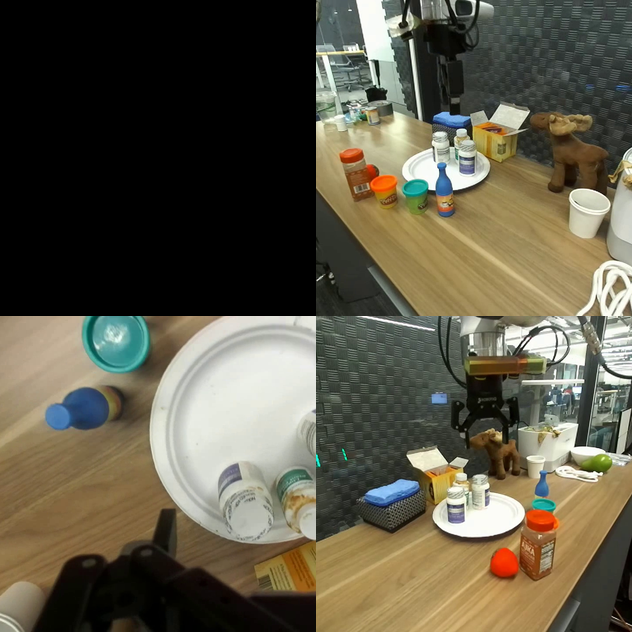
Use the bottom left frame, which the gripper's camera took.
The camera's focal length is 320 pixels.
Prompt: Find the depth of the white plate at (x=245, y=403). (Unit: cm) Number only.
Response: 29.8

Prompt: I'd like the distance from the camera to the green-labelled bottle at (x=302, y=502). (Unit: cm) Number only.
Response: 24.2

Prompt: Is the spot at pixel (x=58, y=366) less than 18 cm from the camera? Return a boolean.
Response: false

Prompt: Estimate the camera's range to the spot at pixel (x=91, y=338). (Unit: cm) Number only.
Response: 25.5

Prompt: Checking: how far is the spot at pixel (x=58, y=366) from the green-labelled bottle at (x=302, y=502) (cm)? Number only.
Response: 25.2

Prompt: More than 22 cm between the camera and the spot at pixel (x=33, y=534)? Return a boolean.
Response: true

